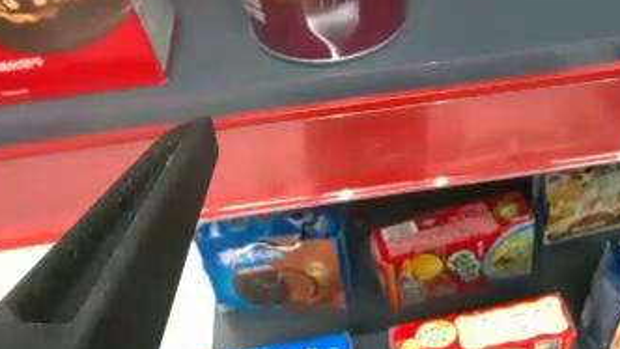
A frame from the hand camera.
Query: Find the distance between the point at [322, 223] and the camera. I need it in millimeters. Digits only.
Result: 513
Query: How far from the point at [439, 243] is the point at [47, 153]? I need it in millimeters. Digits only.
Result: 339
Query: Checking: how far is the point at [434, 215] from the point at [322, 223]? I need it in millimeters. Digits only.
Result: 93
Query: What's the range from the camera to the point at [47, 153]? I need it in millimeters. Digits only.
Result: 215
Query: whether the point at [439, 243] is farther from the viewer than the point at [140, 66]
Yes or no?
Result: yes
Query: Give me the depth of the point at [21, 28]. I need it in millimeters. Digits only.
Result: 202
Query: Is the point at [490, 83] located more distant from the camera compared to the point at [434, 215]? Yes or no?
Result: no
